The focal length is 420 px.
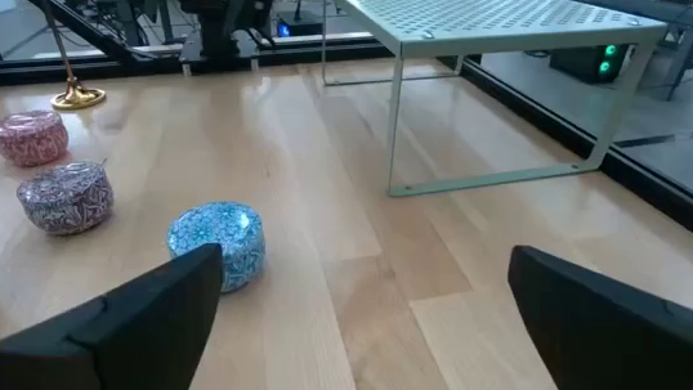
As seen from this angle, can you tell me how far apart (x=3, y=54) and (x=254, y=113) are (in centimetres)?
48.9

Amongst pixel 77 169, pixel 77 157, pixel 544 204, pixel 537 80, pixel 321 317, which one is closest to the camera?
pixel 321 317

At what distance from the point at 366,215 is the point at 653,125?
2.796 m

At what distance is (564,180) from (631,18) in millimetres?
144

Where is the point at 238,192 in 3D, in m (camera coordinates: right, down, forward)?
(-0.098, -0.002, 0.376)

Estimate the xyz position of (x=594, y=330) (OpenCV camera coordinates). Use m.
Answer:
(0.046, 0.025, 0.079)

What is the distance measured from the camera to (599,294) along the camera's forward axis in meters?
0.078

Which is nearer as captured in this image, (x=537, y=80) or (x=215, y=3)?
(x=215, y=3)

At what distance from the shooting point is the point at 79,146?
0.449 metres

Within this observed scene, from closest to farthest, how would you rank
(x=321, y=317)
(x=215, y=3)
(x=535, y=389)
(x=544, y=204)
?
(x=535, y=389), (x=321, y=317), (x=544, y=204), (x=215, y=3)

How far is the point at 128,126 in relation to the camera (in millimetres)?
492

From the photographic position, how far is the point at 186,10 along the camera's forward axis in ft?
1.710

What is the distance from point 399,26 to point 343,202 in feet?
0.492

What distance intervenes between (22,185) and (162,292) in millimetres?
321

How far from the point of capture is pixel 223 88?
0.605 metres

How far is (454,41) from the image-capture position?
29.5 cm

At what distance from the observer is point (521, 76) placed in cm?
319.2

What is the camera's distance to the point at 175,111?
0.534 metres

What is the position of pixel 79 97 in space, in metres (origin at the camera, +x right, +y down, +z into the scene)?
(-0.359, -0.132, 0.543)

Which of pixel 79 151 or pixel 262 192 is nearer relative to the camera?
pixel 262 192

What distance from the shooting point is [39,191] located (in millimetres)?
303

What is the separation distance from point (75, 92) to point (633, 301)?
654 mm

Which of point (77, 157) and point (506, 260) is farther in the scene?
point (77, 157)
